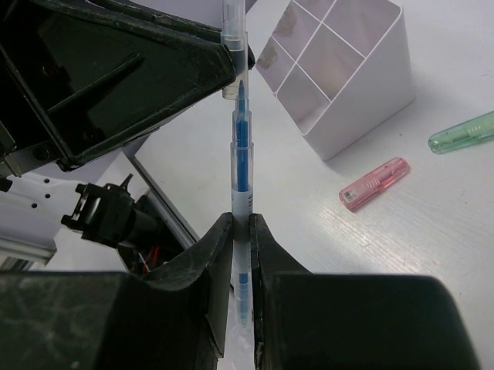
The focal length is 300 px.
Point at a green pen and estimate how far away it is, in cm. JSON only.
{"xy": [474, 131], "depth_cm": 31.5}
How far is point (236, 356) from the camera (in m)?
0.34
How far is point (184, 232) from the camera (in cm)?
50.1
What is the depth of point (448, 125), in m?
0.34
